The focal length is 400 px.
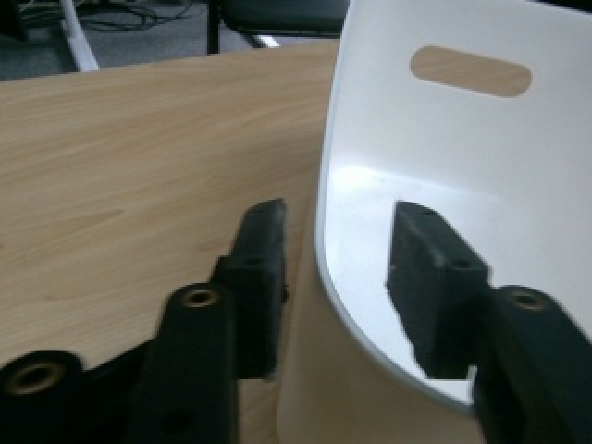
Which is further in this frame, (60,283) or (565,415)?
(60,283)

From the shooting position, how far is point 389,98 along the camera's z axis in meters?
0.29

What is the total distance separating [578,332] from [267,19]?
3.491ft

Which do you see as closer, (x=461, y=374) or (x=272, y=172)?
(x=461, y=374)

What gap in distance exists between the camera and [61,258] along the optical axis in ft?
0.82

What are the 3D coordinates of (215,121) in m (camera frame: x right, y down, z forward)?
(-0.073, -0.092, 0.365)

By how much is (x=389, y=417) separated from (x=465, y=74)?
51.3 centimetres

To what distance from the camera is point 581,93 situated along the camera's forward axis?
265mm

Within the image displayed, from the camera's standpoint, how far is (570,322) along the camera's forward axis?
0.210 ft

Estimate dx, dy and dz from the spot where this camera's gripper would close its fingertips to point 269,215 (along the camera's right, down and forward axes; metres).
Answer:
(-0.018, -0.008, -0.014)

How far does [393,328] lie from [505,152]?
168 mm

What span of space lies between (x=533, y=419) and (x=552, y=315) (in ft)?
0.07

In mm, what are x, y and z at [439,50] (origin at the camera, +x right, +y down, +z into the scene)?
(196, -234, 543)

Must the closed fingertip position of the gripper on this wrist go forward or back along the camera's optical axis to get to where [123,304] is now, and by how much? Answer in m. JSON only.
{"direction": "forward", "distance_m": 0.121}

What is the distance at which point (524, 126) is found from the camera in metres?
0.29

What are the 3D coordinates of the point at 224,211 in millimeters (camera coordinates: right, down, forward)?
(-52, -7, 291)

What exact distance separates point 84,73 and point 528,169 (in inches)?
15.98

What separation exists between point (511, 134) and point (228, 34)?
162.2 cm

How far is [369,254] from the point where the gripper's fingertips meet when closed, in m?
0.17

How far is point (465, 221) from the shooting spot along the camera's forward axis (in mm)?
305

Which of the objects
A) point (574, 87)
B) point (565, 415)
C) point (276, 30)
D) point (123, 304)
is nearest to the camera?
point (565, 415)

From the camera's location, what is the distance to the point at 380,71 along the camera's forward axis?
277 mm

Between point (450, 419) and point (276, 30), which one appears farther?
point (276, 30)

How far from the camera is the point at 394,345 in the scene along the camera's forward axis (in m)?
0.23

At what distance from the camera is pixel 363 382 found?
87 millimetres

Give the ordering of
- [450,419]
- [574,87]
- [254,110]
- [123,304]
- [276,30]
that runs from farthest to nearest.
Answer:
1. [276,30]
2. [254,110]
3. [574,87]
4. [123,304]
5. [450,419]

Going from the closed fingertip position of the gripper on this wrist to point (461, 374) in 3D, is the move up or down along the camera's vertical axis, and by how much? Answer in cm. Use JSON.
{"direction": "down", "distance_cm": 2.4}
